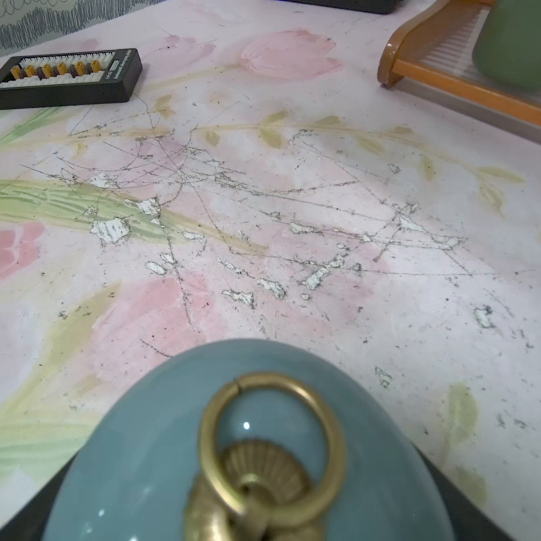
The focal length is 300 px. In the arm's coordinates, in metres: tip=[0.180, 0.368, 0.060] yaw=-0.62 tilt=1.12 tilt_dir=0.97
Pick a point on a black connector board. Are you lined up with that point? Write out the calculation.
Black connector board: at (58, 89)
Where the gripper would land if lowered vertically: (248, 459)
Gap right in the picture ≈ -0.180 m
Gap up in the picture ≈ 0.282 m
Picture right, in the arm's axes = (cos(yaw), sin(yaw)) = (cos(-0.62), sin(-0.62)) = (0.814, -0.581)
Picture up, in the arm's axes = (-sin(yaw), cos(yaw)) = (0.581, 0.814)
Move = gap right × picture right + gap up × picture up = -0.180 × (0.814, -0.581) + 0.282 × (0.581, 0.814) = (0.017, 0.334) m
Goal = tip + move = (0.180, 0.368) + (0.017, 0.334) = (0.197, 0.702) m
Length of the move = √(0.017² + 0.334²) = 0.334 m
Lined up (within 0.02 m)? 0.334 ≥ 0.02, so no
